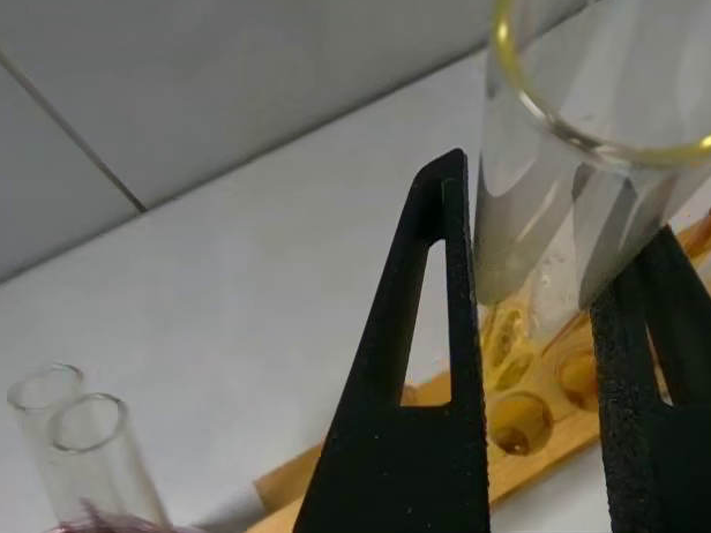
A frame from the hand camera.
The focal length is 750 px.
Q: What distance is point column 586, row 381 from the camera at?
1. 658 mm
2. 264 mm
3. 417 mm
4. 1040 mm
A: 2
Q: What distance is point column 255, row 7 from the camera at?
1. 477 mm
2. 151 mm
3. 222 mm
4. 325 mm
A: 4
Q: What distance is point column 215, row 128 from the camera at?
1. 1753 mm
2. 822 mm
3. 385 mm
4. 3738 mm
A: 3
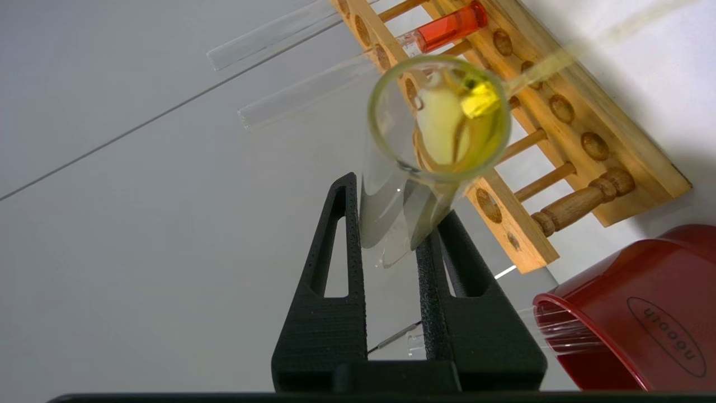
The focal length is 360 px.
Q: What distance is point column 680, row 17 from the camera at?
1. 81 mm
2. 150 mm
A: 2
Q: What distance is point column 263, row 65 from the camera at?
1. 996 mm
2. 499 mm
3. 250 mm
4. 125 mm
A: 2
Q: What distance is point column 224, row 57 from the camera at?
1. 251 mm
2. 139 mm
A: 1
